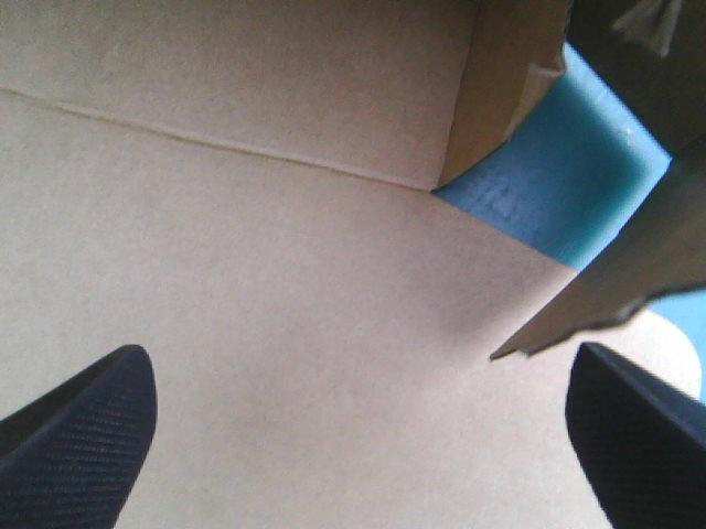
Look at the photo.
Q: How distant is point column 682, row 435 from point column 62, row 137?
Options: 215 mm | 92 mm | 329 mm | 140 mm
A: 215 mm
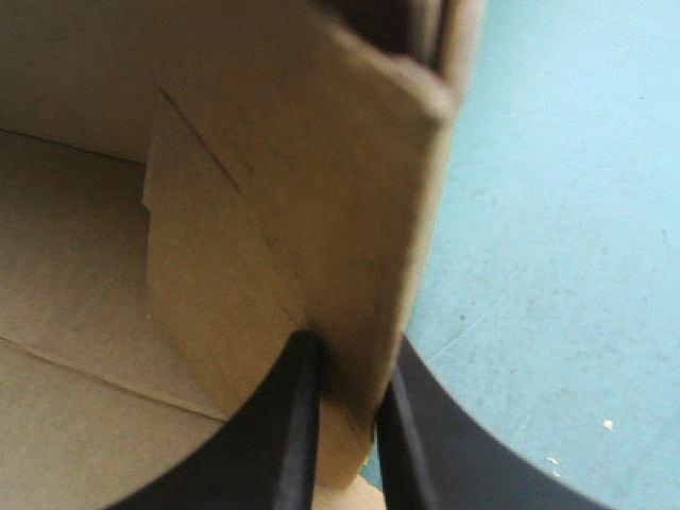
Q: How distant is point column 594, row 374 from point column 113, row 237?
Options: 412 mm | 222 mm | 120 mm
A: 222 mm
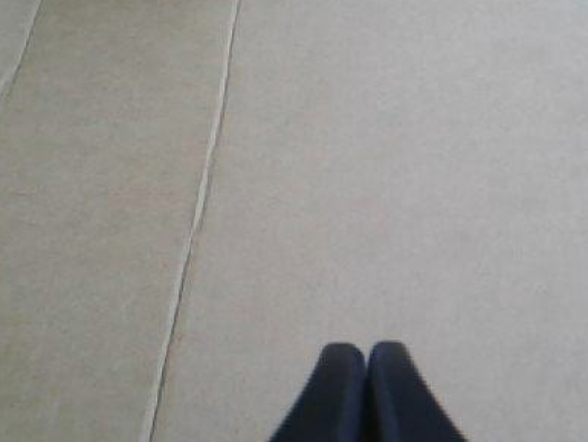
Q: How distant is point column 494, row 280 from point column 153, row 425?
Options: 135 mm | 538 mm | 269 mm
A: 135 mm
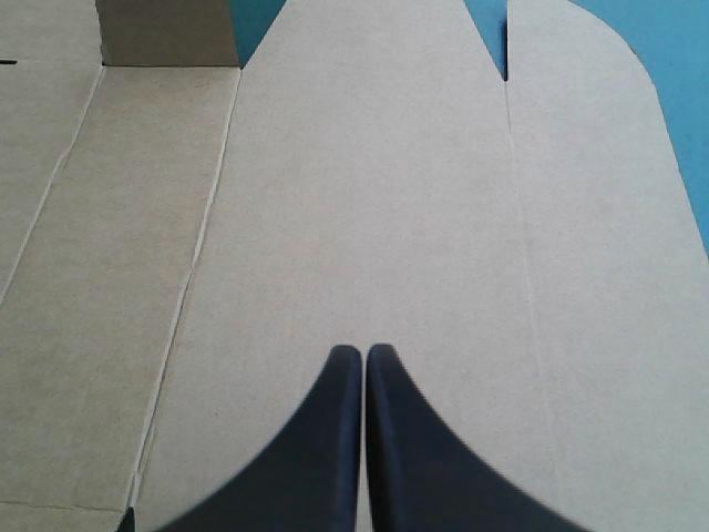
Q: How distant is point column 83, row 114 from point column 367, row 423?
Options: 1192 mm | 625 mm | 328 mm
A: 328 mm
